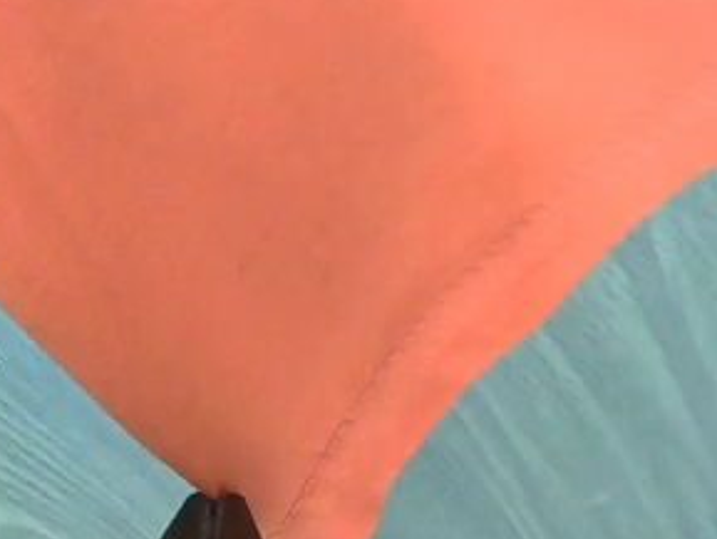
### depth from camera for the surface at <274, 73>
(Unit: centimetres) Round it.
It's about 16 cm away.

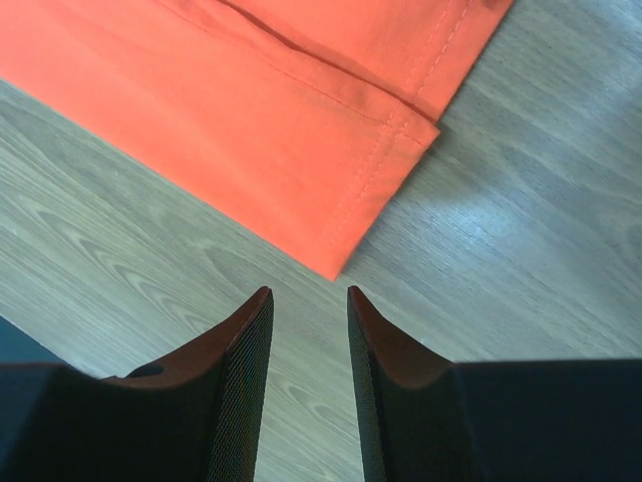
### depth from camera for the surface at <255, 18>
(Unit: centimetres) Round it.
It's about 16 cm away.

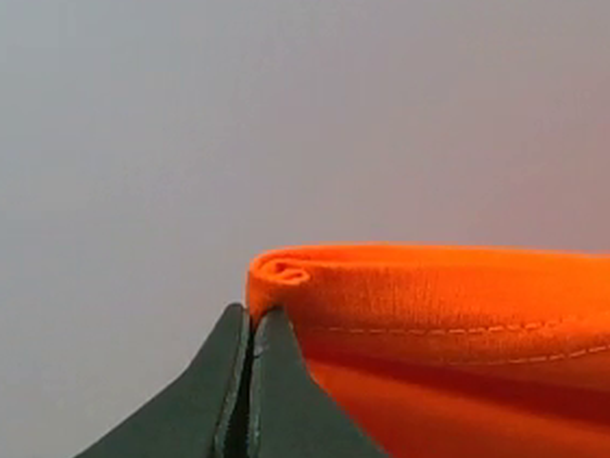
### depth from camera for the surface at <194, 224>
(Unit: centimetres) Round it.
It's about 30 cm away.

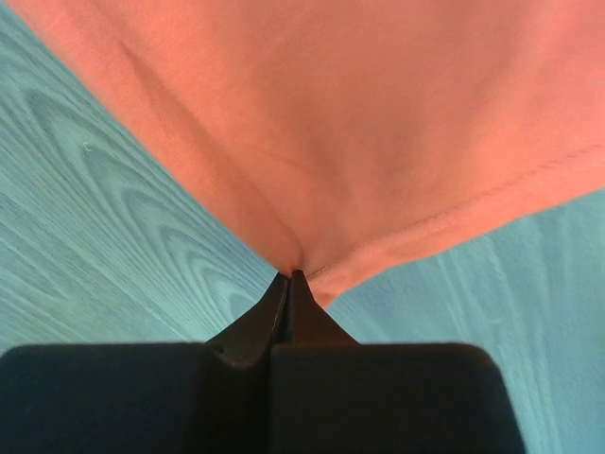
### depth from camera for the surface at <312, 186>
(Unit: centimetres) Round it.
It's about 13 cm away.

